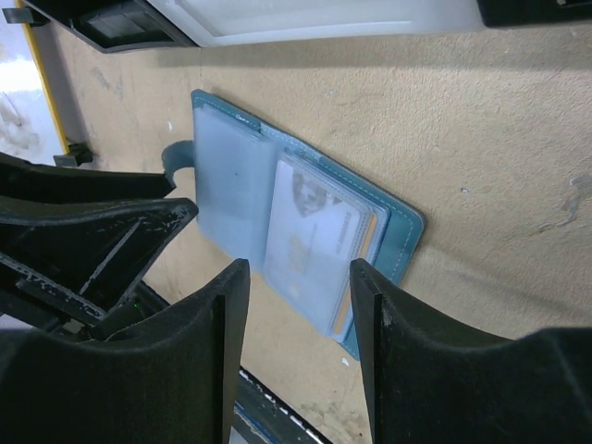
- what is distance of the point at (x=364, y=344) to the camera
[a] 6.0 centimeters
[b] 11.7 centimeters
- [b]
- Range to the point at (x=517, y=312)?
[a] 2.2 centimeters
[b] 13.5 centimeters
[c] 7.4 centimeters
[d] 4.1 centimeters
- [b]
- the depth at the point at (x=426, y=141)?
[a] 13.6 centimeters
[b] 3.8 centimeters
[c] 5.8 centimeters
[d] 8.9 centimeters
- [a]
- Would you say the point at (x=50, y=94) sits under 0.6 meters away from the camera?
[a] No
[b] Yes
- [b]
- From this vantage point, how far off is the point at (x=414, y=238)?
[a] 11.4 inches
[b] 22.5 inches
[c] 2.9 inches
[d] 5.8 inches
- [d]
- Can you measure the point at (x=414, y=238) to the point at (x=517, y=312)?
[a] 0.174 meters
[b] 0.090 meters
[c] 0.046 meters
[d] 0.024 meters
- [c]
